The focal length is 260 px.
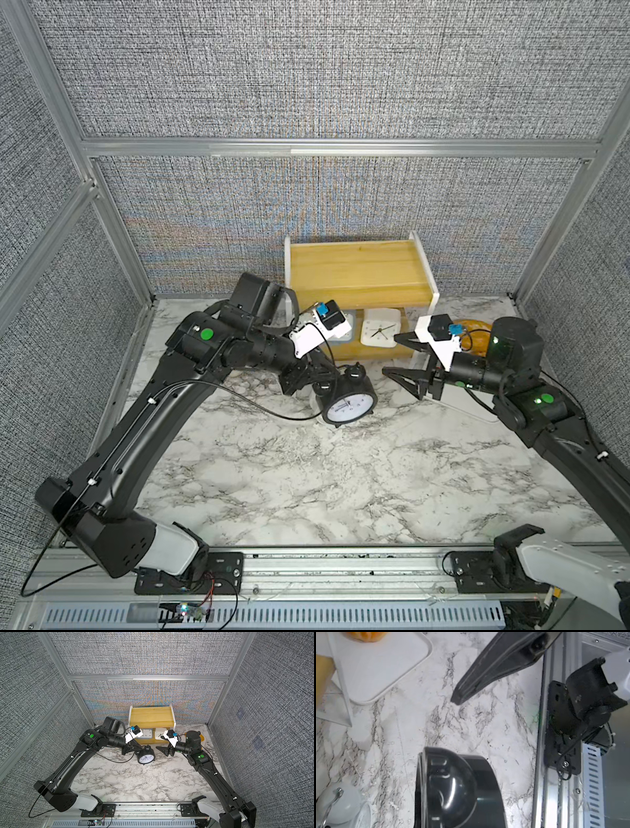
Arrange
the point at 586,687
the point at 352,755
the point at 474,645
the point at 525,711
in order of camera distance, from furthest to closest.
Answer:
the point at 474,645 > the point at 525,711 > the point at 586,687 > the point at 352,755

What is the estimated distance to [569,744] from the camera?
53.4 cm

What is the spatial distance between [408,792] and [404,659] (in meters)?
0.267

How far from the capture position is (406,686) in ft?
1.651

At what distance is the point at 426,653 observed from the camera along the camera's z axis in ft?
1.809

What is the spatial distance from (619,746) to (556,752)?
0.527 feet

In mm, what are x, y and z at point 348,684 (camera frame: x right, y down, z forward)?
(-242, -84, 463)

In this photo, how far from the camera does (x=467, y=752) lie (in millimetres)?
485

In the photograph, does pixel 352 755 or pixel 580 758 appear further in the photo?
pixel 580 758

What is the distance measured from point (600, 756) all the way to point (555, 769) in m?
0.113

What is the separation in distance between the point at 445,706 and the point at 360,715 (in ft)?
0.544

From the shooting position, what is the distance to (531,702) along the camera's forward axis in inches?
22.86

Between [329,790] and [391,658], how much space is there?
1.058 ft

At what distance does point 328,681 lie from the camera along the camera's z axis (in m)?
0.299

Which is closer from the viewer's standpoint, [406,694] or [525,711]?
[406,694]

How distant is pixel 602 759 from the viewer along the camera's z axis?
0.571m

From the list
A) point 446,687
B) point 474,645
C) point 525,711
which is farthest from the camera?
point 474,645

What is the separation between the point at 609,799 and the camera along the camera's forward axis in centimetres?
53.5

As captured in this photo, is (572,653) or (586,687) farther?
(572,653)

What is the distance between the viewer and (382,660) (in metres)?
0.509

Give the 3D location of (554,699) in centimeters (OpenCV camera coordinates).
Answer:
(16.4, -6.0, 57.7)

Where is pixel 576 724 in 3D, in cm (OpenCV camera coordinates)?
(18.3, -1.0, 51.0)

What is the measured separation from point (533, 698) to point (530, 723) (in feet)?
0.207
